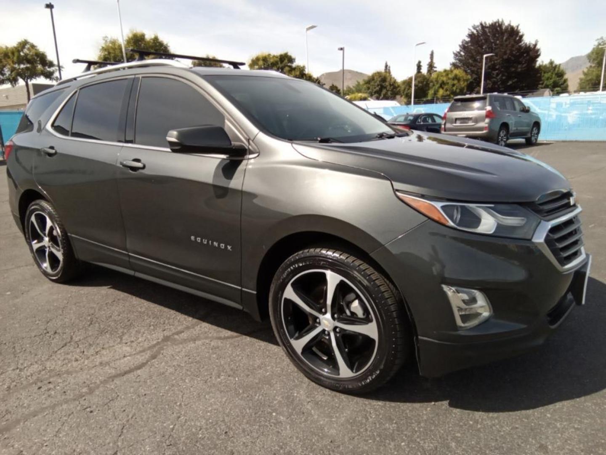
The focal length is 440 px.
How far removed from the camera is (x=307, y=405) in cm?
228

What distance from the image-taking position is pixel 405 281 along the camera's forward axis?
6.56 ft

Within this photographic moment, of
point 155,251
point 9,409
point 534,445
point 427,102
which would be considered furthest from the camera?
point 427,102

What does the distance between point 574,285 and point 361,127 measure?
167cm

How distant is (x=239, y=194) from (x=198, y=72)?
3.26ft

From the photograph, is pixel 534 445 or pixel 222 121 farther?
pixel 222 121

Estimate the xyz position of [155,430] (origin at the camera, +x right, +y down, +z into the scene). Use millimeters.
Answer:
(-704, 967, 2117)

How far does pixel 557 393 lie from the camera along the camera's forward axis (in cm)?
227

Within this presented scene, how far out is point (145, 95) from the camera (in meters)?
3.10

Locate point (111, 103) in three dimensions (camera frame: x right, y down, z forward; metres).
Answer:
(-1.45, -0.93, 3.35)

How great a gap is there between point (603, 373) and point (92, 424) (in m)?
2.67

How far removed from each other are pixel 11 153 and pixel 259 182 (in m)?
3.09

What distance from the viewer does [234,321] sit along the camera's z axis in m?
3.26

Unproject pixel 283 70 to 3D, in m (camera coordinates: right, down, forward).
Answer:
(-1.83, -14.36, 40.62)

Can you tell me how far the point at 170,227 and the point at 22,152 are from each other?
2.16 m

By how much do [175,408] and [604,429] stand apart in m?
2.03

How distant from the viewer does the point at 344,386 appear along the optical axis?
90.6 inches

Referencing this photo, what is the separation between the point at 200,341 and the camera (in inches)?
117

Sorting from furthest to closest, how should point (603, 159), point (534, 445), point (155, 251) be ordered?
1. point (603, 159)
2. point (155, 251)
3. point (534, 445)

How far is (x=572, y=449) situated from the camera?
1899mm

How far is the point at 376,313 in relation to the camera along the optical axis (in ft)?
6.93

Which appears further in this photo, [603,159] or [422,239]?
[603,159]

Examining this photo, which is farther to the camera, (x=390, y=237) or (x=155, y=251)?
(x=155, y=251)
